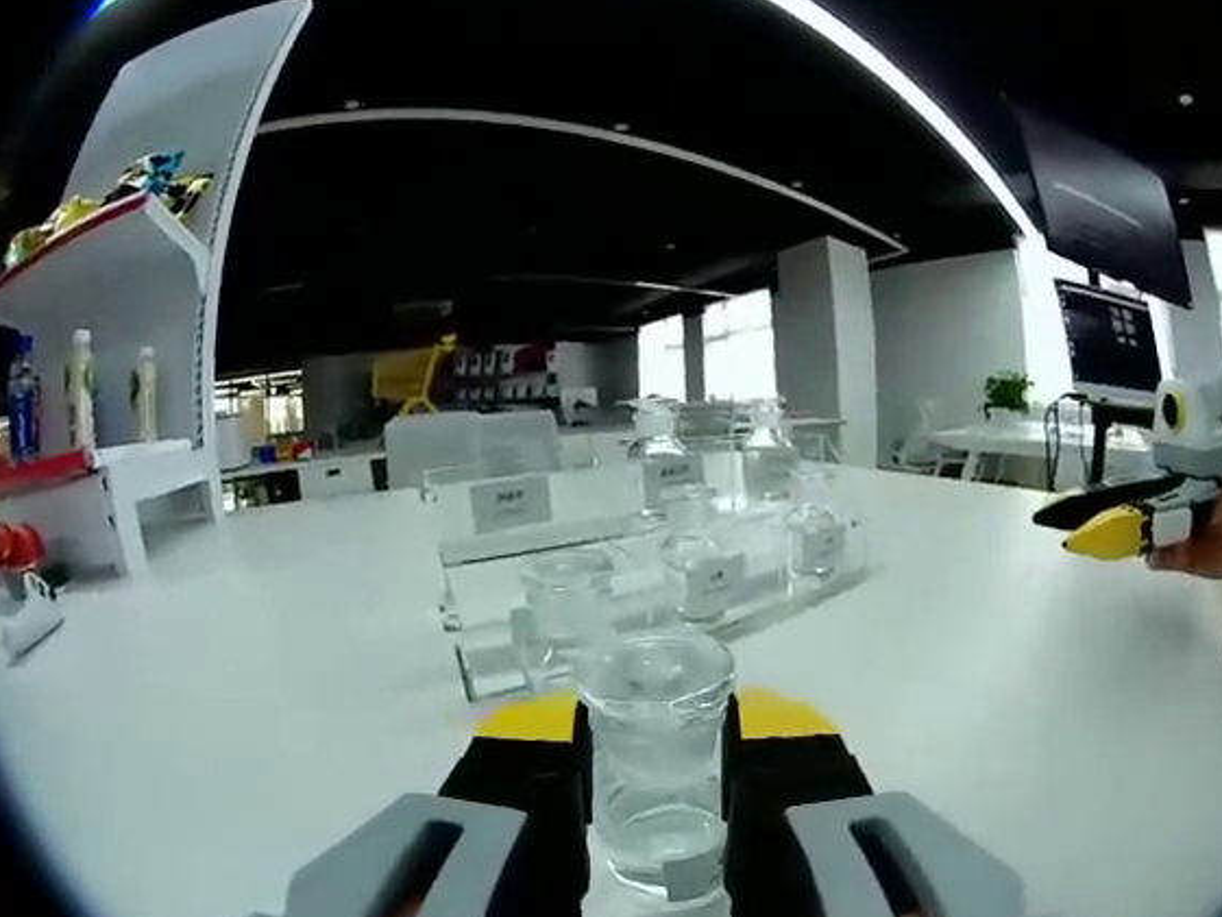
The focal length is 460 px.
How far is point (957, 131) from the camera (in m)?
1.73
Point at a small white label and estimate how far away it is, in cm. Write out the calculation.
Pixel: (711, 580)
Opposite edges: (713, 560), (713, 615)
Span in pixels = 615 - 560 = 55 px
Physical span ≈ 3.7 cm
Depth = focal length · physical span / span in pixels = 460 · 3.7 / 55 = 30.9 cm
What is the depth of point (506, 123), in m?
2.10
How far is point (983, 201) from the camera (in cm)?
277.9
